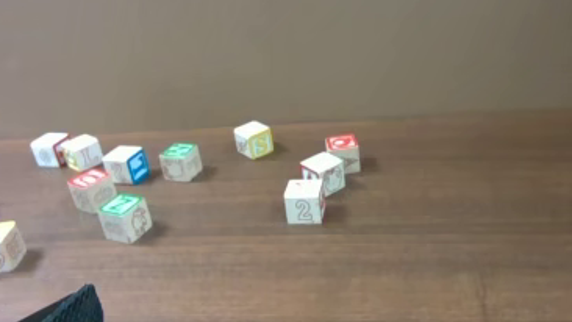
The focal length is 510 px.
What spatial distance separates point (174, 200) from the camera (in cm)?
51.5

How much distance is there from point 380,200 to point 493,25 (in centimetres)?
25.2

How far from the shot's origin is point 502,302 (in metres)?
0.335

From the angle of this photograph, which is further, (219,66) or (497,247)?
(219,66)

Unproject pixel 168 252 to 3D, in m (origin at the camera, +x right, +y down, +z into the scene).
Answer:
(-0.096, 0.075, 0.441)

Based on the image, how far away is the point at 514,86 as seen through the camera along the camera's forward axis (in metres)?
0.572

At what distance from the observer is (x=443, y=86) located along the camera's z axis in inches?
23.10

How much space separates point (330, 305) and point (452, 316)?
0.273 ft

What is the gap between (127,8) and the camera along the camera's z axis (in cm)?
60.4

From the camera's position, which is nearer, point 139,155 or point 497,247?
point 497,247

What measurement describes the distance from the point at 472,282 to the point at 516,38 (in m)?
0.322

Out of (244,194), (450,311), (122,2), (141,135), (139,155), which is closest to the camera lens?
(450,311)

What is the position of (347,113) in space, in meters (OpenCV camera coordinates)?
(0.077, -0.059, 0.623)

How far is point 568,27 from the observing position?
52.9 centimetres

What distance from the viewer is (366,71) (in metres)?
0.593

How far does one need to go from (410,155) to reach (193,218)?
0.228 meters

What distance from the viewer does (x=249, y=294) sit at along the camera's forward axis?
381 mm

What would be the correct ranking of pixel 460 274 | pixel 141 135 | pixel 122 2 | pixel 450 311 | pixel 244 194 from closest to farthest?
1. pixel 450 311
2. pixel 460 274
3. pixel 244 194
4. pixel 122 2
5. pixel 141 135

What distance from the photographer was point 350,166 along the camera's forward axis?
508mm

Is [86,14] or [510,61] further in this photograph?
[86,14]

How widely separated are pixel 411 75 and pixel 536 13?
15.6 centimetres

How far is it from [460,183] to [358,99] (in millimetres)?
188

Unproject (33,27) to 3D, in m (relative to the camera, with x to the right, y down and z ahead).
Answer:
(-0.299, -0.161, 0.634)
